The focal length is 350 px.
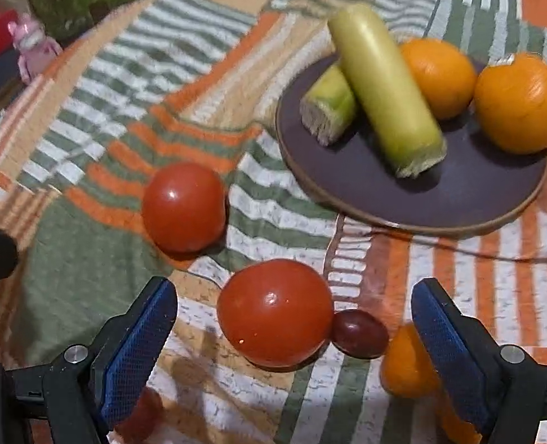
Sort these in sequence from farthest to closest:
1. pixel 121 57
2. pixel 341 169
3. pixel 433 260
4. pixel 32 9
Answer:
pixel 32 9 → pixel 121 57 → pixel 341 169 → pixel 433 260

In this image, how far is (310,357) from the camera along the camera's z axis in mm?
143

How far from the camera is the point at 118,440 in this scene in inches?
4.81

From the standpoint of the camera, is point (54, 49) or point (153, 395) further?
point (54, 49)

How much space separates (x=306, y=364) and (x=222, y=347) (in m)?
0.038

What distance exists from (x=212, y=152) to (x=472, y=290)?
18.7 cm

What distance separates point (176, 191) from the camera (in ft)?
0.565

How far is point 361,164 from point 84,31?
1.430 m

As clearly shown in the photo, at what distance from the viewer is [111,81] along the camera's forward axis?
11.49 inches

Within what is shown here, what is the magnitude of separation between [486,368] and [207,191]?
0.147 metres

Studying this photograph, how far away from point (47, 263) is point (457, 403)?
207mm

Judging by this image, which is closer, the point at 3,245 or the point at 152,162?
the point at 3,245

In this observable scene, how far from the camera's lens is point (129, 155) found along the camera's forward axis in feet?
0.792

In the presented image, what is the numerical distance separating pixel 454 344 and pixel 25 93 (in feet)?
1.360

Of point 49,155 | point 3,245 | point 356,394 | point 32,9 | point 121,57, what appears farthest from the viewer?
point 32,9

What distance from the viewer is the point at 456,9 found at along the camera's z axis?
0.307m

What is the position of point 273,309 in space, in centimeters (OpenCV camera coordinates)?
(0.0, 3.2, 12.6)

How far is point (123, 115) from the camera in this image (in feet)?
0.841

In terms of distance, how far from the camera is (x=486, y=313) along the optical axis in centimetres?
13.9

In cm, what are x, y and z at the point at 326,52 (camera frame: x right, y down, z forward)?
(4.7, -15.2, 28.4)

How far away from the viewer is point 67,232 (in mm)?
192

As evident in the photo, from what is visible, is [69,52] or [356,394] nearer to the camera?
[356,394]

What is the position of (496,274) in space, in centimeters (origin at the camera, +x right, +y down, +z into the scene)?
(11.2, 2.9, 15.1)
